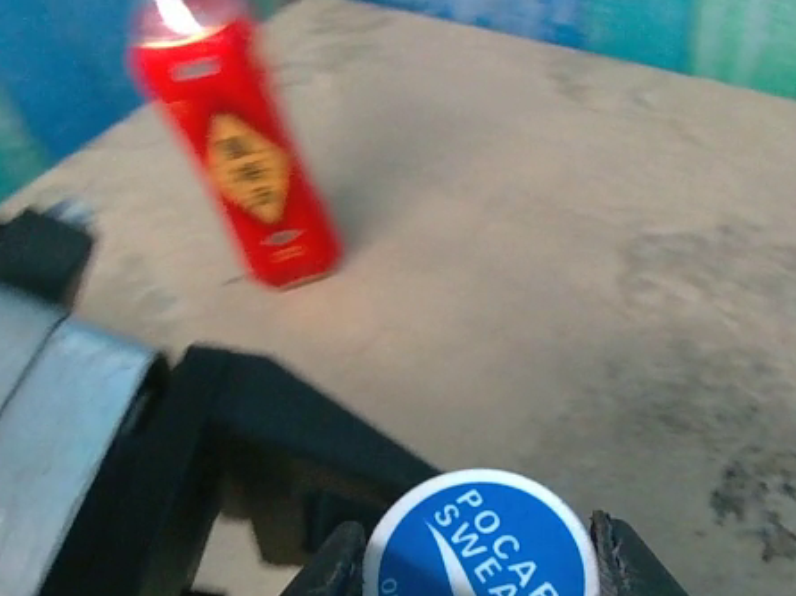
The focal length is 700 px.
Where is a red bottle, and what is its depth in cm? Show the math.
Location: (193, 25)
Edge pixels: (171, 119), (269, 81)
Size in pixels = √((269 - 171)² + (119 - 81)²) = 105 px
Actual size ≈ 5.3 cm
Depth = focal length · actual size / size in pixels = 700 · 5.3 / 105 = 35.3 cm
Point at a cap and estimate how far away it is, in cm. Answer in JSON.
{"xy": [479, 575], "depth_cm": 7.9}
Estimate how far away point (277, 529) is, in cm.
15.8
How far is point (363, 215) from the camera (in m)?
0.494
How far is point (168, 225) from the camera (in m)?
0.516
